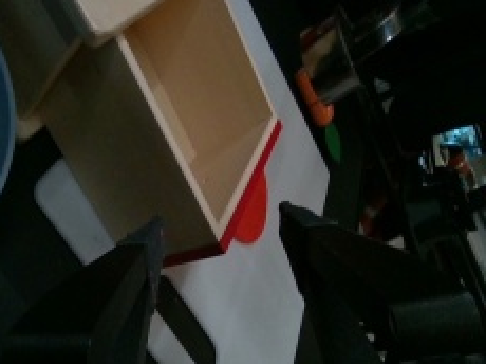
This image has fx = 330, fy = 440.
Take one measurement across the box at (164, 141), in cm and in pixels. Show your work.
Actual size ≈ 14.4 cm
Opposite edges: (83, 190), (261, 84)
Size in the image = √((261 - 83)² + (190 - 84)²) = 207 px
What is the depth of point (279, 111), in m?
0.45
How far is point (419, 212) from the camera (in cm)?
72.9
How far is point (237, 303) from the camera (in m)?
0.31
